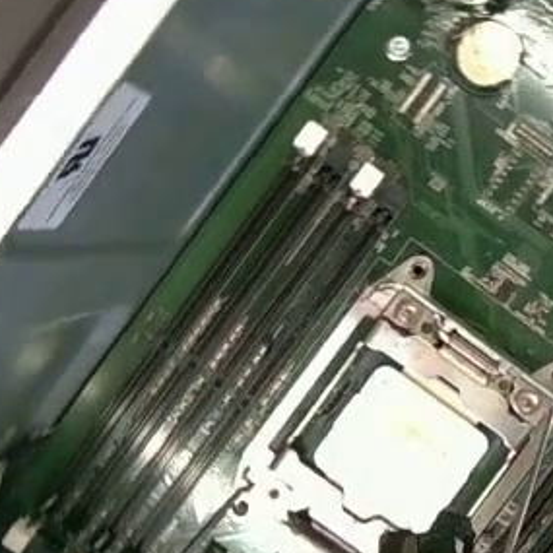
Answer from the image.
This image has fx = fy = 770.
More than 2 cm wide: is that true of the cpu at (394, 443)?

Yes.

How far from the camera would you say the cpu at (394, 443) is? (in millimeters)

238

